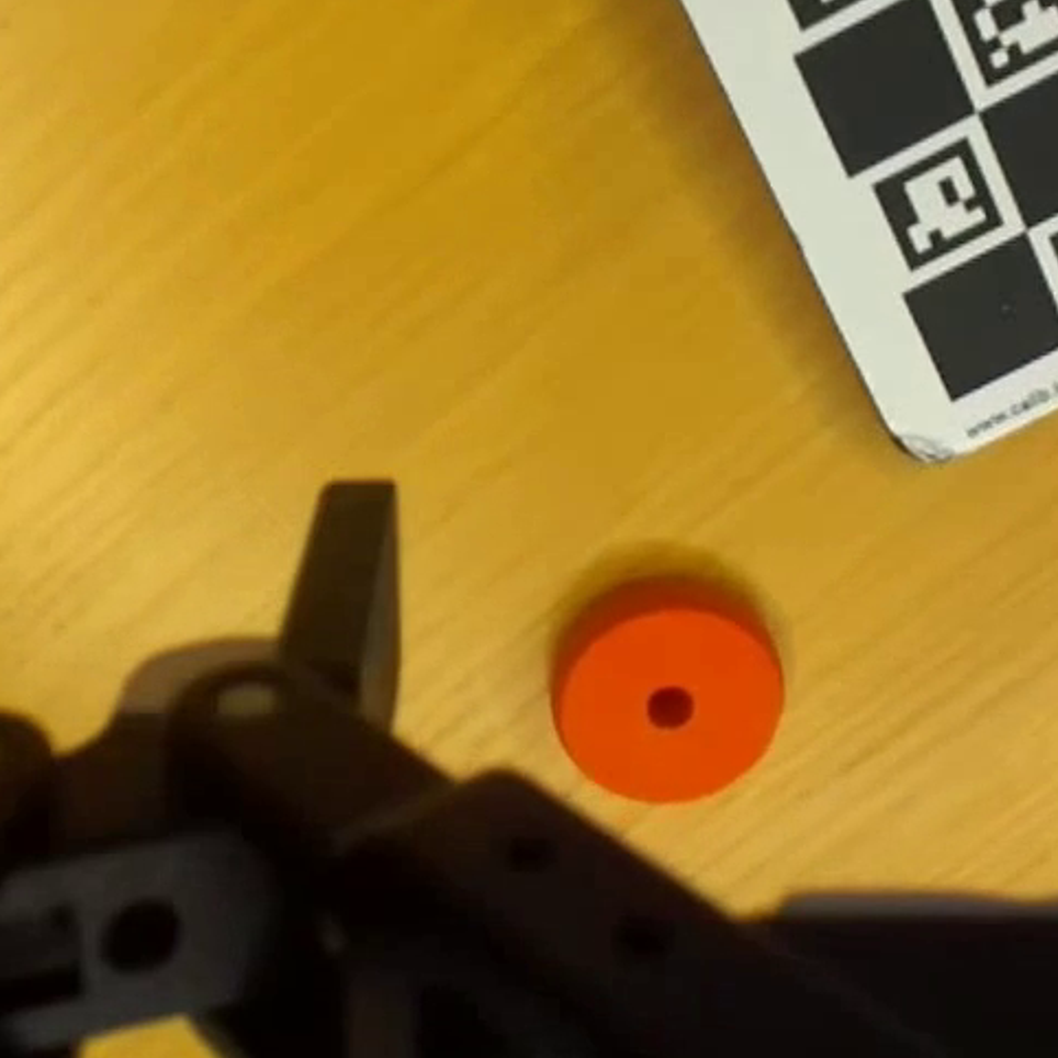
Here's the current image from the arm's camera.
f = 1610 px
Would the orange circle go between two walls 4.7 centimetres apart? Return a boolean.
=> True
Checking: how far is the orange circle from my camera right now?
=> 25.4 centimetres
